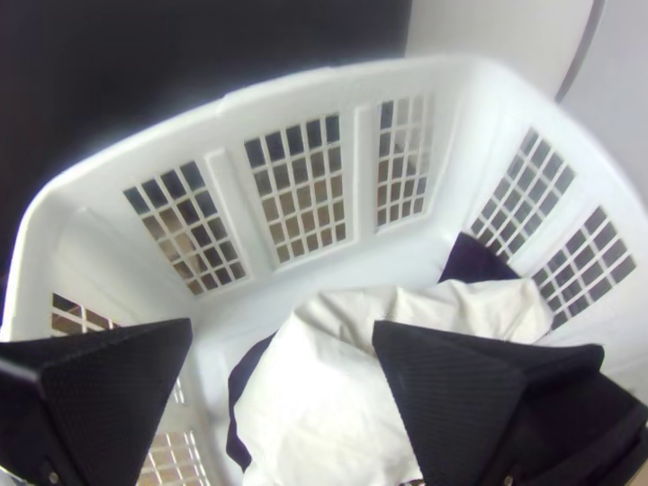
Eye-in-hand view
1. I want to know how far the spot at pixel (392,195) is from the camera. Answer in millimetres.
about 412 mm
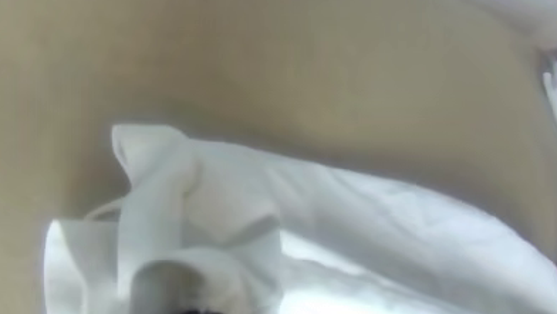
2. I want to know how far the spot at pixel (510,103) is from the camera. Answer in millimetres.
about 461 mm
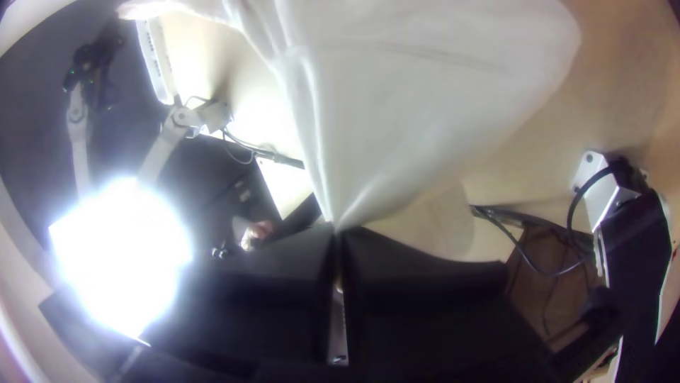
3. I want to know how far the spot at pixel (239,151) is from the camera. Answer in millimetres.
about 538 mm
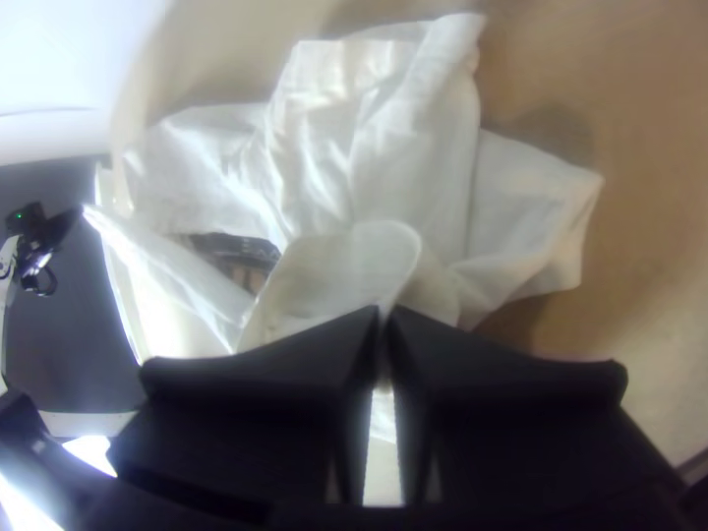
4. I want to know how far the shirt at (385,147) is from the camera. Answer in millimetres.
about 153 mm
